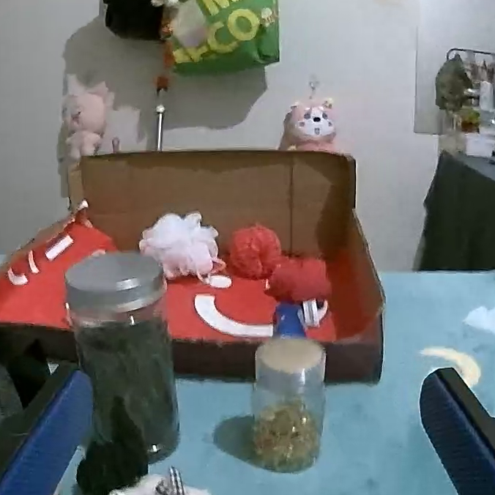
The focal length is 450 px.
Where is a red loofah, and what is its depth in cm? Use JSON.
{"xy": [255, 250], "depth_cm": 51.0}
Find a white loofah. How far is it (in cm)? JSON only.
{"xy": [181, 243], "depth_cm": 50.4}
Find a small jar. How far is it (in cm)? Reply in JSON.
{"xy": [288, 404], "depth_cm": 24.2}
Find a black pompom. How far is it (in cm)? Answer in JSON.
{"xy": [111, 466], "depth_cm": 22.6}
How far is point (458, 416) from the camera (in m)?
0.087
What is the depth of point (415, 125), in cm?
136.3
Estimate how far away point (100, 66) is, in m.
1.400
